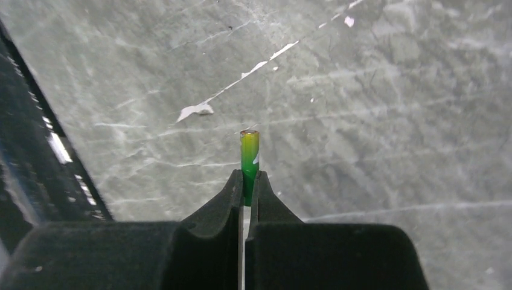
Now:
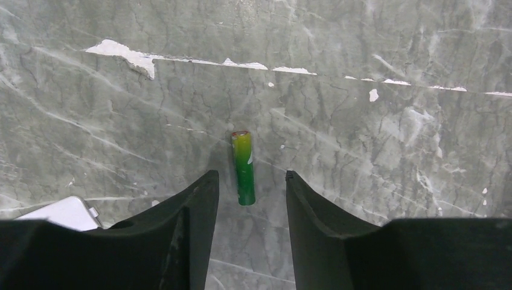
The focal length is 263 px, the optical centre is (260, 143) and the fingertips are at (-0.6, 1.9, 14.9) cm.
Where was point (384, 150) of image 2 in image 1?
[395, 48]
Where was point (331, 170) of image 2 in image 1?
[363, 91]
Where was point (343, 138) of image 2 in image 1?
[352, 64]
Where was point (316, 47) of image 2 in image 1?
[285, 27]
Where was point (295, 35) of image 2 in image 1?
[269, 32]
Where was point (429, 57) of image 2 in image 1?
out of view
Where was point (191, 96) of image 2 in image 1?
[237, 108]
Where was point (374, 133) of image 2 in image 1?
[373, 43]
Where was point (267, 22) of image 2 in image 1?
[249, 38]
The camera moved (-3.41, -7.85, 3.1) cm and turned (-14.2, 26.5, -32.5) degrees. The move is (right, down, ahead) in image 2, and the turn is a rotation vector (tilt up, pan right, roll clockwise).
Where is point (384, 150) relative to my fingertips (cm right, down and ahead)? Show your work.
In image 1: (395, 48)
Lens distortion: small
Corrected for the turn = (395, 48) rotated by (14.2, -26.5, 32.5) degrees = (317, 44)
Disparity in y = 44 - 150 = -106 px
Pixels from centre = 44 - 143 = -99 px
Depth = (focal length · move down - pixels from centre · move ahead) / disparity = (263 · (-7.85) - (-99) · 3.1) / (-106) = (-2064.55 - (-306.9)) / (-106) = -1757.65 / (-106) = 16.6 cm
Right of the camera = (x - centre x) · depth / focal length = (384 - 260) · 16.6 / 263 = 7.8 cm
Down from the camera = (y - centre y) · depth / focal length = (150 - 143) · 16.6 / 263 = 0.4 cm
From the fingertips = (right, down, depth) - fingertips = (7.8, 0.4, 16.6) - (-0.6, 1.9, 14.9) = (8.4, -1.5, 1.7) cm
Would the fingertips close on that exact spot? no
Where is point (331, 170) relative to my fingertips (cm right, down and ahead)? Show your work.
In image 1: (363, 91)
Lens distortion: small
Corrected for the turn = (363, 91) rotated by (14.2, -26.5, 32.5) degrees = (273, 59)
Disparity in y = 59 - 170 = -111 px
Pixels from centre = 59 - 143 = -84 px
Depth = (focal length · move down - pixels from centre · move ahead) / disparity = (263 · (-7.85) - (-84) · 3.1) / (-111) = (-2064.55 - (-260.4)) / (-111) = -1804.15 / (-111) = 16.3 cm
Right of the camera = (x - centre x) · depth / focal length = (331 - 260) · 16.3 / 263 = 4.4 cm
Down from the camera = (y - centre y) · depth / focal length = (170 - 143) · 16.3 / 263 = 1.7 cm
From the fingertips = (right, down, depth) - fingertips = (4.4, 1.7, 16.3) - (-0.6, 1.9, 14.9) = (5.0, -0.2, 1.4) cm
Would the fingertips close on that exact spot? maybe
